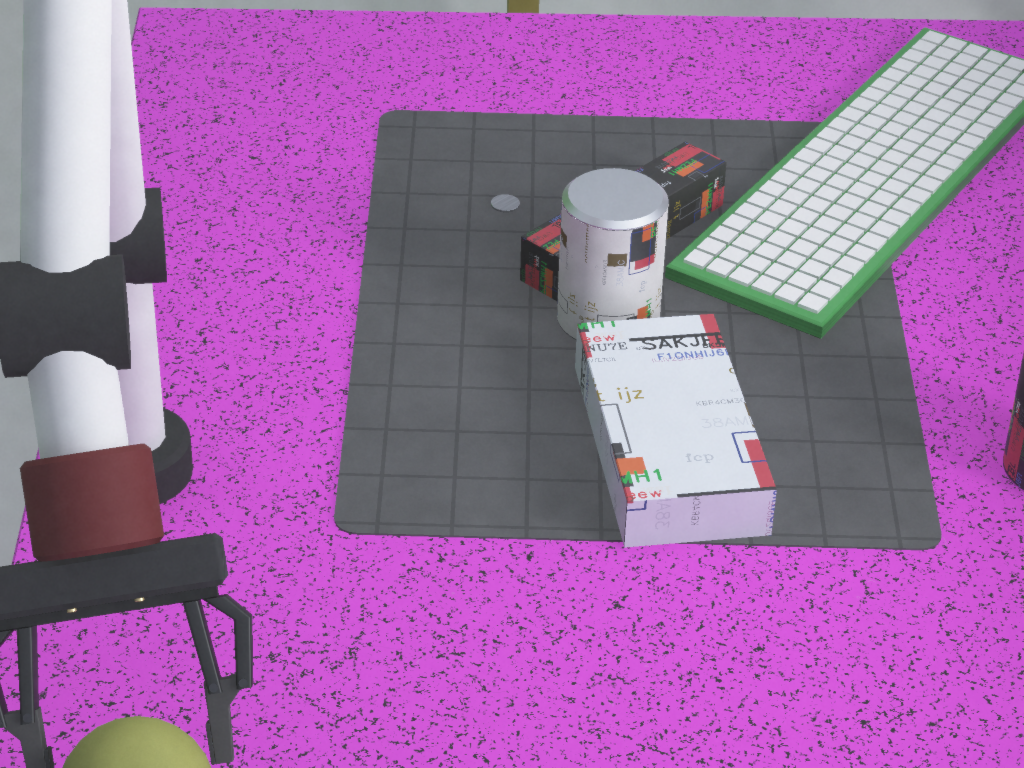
Question: Tell me how far into the scene pixel (59, 307) sits, measured from the camera. I need it in meters. Digits only.
Answer: 1.18

Question: From the box @ (673, 431), how far is the coin @ (505, 203), in meters? Digits only.
Answer: 0.34

Question: At what distance from the camera does pixel (688, 367) appear, in meters? Digits only.
Answer: 1.62

